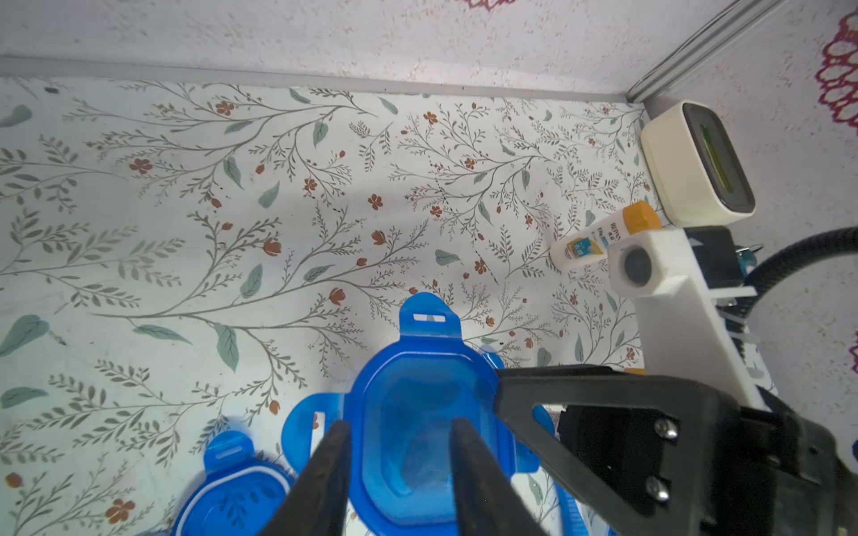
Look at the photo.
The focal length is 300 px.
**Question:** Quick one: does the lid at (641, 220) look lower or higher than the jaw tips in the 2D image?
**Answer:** In the 2D image, the lid at (641, 220) appears higher than the jaw tips.

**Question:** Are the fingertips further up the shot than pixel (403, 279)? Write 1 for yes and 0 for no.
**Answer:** 0.

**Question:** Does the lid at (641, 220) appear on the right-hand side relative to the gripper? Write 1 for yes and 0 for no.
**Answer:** 1

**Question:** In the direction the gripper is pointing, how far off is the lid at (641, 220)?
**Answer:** I'd say 22.1 centimetres.

